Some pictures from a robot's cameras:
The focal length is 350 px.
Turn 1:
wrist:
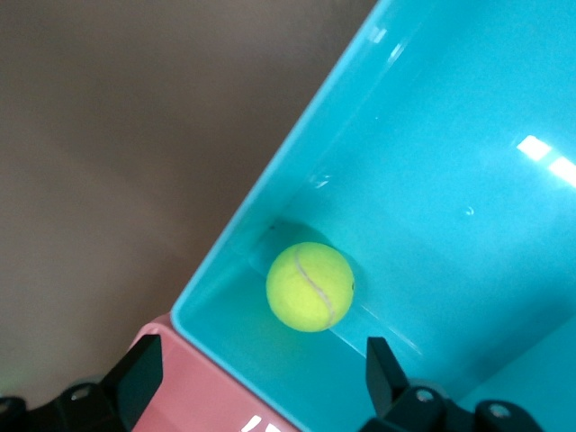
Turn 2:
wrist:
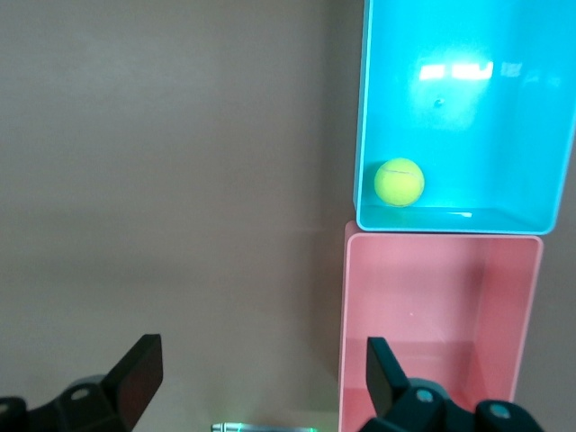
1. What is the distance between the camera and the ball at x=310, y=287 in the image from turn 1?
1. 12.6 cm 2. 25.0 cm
2.
